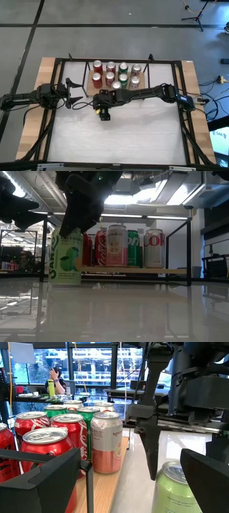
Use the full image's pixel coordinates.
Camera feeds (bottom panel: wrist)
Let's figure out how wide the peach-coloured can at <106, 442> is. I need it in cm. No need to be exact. Something like 6 cm.
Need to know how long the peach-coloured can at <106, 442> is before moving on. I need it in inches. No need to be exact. Somewhere around 5 in.
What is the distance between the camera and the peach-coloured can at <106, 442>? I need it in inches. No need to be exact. I'd say 12 in.
